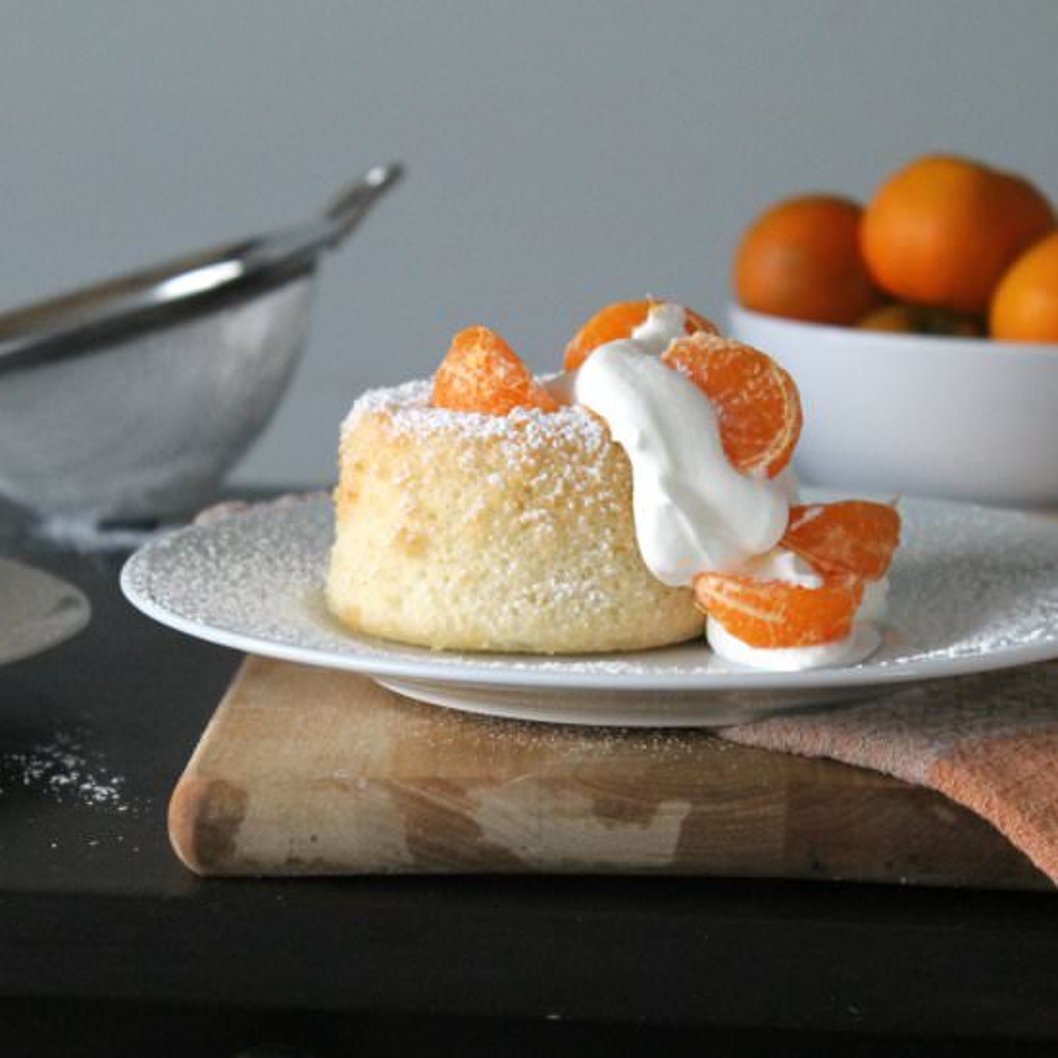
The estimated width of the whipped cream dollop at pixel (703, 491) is 0.04 m.
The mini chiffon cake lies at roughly 0.70 m from the camera.
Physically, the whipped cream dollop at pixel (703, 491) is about 0.09 m in length.
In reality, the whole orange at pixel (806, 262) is 0.05 m wide.
